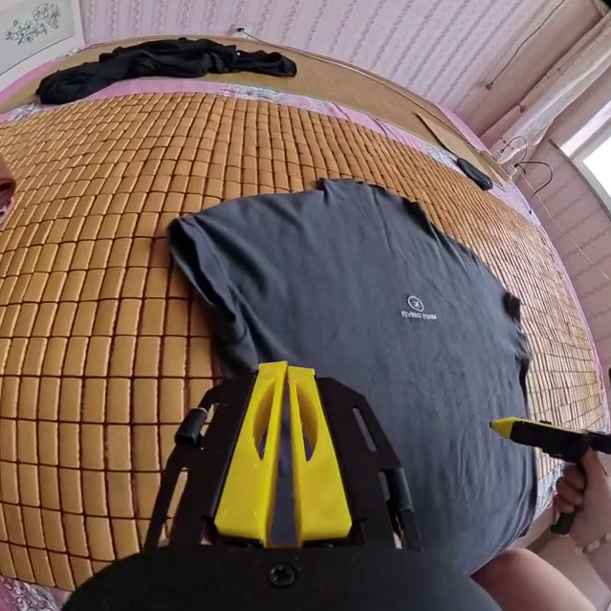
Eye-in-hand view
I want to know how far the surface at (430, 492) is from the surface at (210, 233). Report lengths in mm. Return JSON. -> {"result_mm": 436}
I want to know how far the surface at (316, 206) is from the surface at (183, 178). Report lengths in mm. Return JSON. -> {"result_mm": 215}
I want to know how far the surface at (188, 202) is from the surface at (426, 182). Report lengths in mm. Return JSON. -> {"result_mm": 612}
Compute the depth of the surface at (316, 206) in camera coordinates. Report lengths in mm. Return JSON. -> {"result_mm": 435}
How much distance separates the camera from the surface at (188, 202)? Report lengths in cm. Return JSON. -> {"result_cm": 35.5}
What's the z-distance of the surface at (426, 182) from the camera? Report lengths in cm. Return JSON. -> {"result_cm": 67.0}
